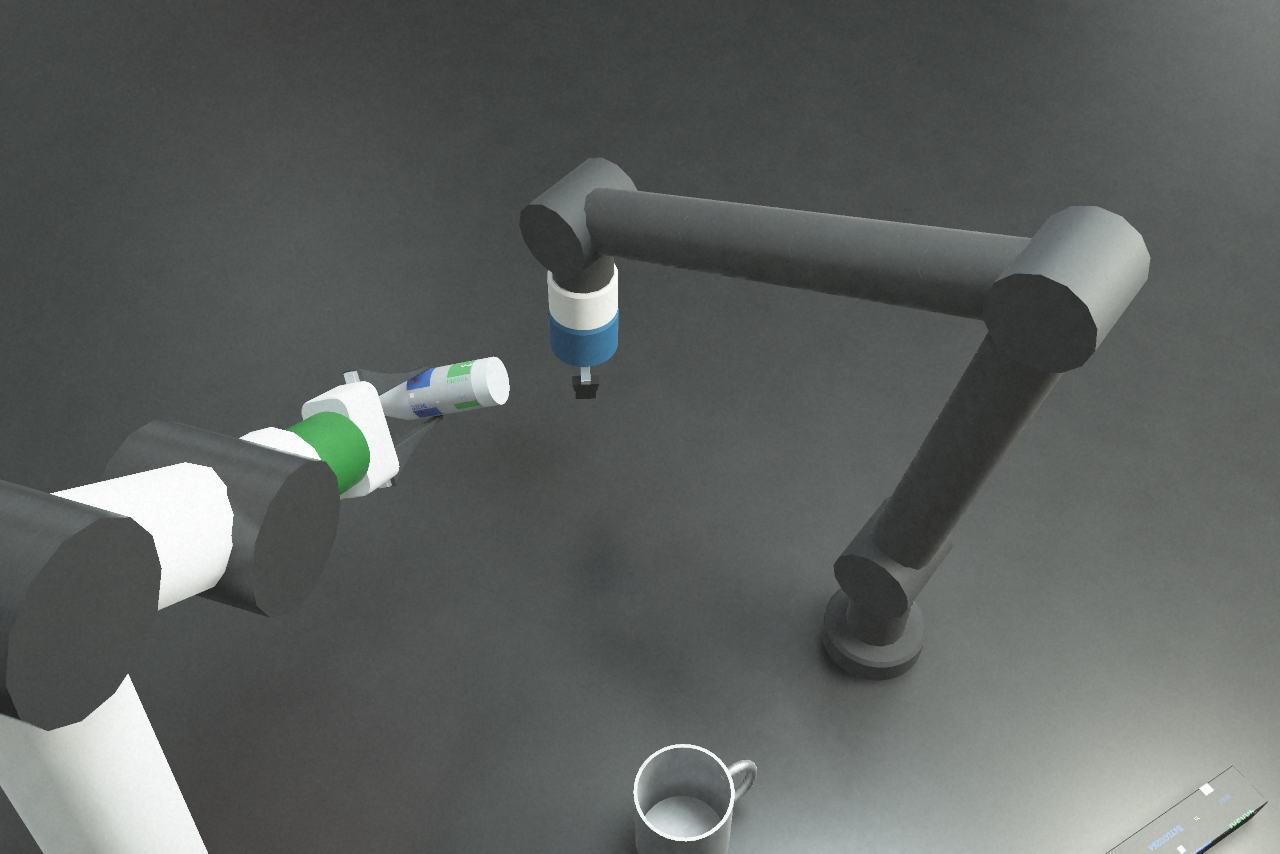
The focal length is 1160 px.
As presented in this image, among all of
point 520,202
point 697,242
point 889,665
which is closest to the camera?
point 697,242

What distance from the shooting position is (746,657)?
1231mm

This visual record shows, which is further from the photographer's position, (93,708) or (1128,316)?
(1128,316)

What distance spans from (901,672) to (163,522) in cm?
79.1

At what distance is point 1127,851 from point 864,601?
1.047 feet

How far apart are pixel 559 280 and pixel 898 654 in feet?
1.680

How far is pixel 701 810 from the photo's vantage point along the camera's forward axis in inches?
44.09

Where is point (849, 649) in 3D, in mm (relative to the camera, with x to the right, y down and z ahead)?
(215, 229, 1196)

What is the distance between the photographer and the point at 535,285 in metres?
1.612

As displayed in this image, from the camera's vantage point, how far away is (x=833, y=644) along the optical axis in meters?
1.206

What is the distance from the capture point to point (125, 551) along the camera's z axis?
592mm

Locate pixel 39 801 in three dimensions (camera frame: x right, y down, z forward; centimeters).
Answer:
(-33.5, 20.9, 64.9)

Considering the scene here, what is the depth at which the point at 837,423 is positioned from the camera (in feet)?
4.728

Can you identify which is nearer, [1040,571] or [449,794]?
[449,794]

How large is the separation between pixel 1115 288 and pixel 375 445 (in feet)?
1.846

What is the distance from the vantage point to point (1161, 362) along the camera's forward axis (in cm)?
150.1

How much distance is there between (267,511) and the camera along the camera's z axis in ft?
2.397
